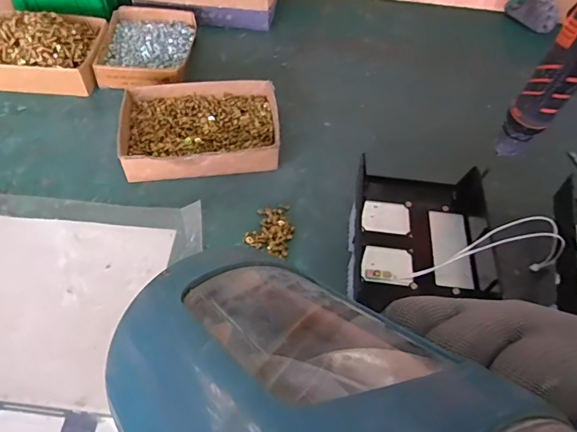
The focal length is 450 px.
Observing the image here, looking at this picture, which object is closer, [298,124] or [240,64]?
[298,124]

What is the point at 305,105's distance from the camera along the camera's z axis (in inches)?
27.59

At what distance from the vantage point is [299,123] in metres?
0.671

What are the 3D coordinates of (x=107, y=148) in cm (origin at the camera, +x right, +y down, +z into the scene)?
(-25.6, -9.5, 63.1)

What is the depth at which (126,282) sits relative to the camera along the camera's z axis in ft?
1.672

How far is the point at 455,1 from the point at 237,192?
675 mm

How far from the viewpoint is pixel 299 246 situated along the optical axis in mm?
547

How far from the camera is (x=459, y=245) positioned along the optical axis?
50.1 centimetres

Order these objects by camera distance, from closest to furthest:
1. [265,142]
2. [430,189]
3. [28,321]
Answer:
1. [28,321]
2. [430,189]
3. [265,142]

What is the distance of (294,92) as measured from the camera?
2.327ft

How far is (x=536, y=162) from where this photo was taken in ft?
2.306

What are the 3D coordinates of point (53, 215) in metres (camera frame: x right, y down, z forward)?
(-0.292, -0.001, 0.556)

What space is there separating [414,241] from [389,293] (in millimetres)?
72

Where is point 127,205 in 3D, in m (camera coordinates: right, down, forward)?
(-0.208, -0.013, 0.578)

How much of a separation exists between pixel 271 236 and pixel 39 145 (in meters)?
0.363

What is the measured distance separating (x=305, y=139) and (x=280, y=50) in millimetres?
234

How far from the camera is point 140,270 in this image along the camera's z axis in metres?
0.520

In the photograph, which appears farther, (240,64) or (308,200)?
(240,64)

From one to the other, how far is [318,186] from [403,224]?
5.49 inches

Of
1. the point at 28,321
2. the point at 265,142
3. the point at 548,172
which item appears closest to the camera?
the point at 28,321

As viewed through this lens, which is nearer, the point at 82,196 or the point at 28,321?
the point at 28,321

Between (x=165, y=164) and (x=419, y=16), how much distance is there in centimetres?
63.5

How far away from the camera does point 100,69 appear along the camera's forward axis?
68.3 centimetres
